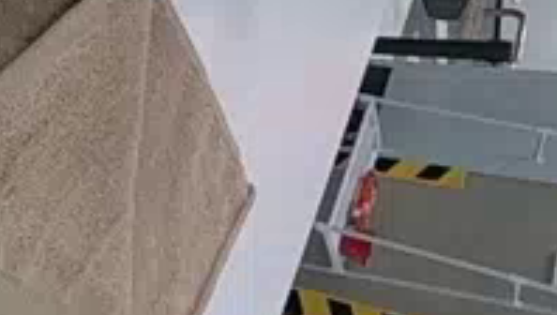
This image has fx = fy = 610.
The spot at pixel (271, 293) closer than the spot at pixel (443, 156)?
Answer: Yes.
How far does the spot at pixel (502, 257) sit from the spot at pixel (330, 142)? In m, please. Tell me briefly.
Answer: approx 1.73 m
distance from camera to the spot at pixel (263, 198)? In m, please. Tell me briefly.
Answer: 0.46 m.
